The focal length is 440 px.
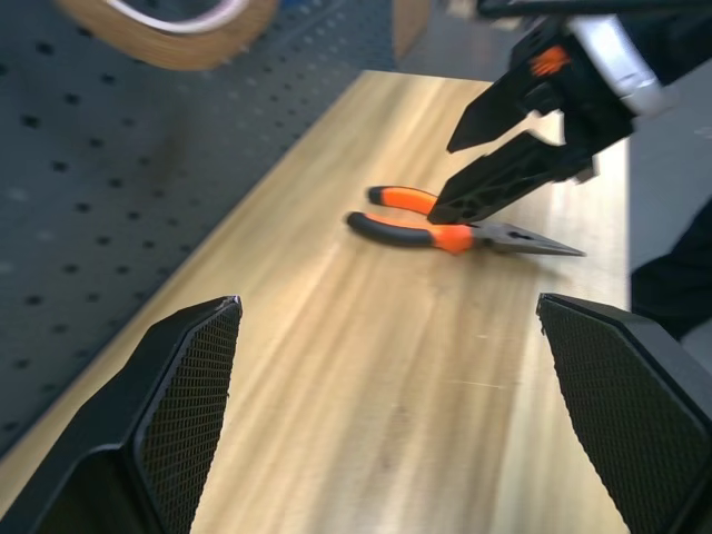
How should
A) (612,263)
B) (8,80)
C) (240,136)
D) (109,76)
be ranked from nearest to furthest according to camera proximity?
1. (8,80)
2. (109,76)
3. (612,263)
4. (240,136)

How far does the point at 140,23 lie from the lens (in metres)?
0.183

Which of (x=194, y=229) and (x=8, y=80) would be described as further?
(x=194, y=229)

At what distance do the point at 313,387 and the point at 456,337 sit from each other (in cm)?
8.3

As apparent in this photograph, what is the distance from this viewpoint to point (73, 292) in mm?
235

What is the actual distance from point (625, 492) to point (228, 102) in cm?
31.9

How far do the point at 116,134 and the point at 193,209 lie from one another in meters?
0.079

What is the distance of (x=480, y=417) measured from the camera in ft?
0.701

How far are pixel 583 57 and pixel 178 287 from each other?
0.259 metres

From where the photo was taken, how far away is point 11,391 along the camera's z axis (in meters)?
0.217

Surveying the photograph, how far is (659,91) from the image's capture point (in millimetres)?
173

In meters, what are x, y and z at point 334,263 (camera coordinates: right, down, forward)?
(-0.015, -0.004, 0.290)

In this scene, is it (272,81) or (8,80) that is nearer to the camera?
(8,80)

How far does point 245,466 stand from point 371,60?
46.6 cm

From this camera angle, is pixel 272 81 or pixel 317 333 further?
pixel 272 81

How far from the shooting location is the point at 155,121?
25.7cm

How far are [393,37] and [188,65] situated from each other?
0.430m

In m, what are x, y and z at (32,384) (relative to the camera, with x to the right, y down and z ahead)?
(-0.169, 0.060, 0.226)

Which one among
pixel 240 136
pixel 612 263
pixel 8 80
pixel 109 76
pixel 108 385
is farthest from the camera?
pixel 240 136

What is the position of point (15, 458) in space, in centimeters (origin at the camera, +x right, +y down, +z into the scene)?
(-17.3, 9.7, 22.0)

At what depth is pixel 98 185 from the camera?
0.765 feet

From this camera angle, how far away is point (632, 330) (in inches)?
2.91

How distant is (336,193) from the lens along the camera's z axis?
1.128 ft
